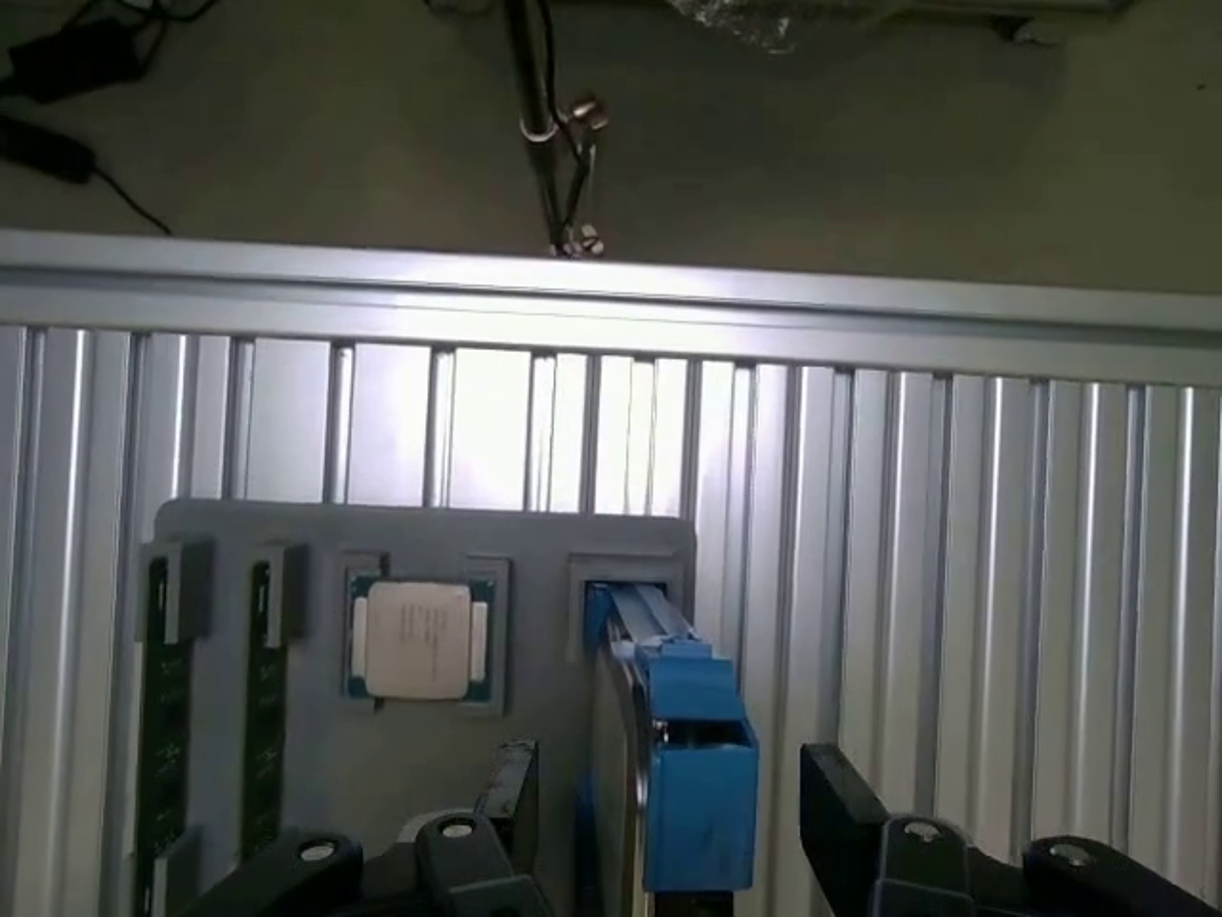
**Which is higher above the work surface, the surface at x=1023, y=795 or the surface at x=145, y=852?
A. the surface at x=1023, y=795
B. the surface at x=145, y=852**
B

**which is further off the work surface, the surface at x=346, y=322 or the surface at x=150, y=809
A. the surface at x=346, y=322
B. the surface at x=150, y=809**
B

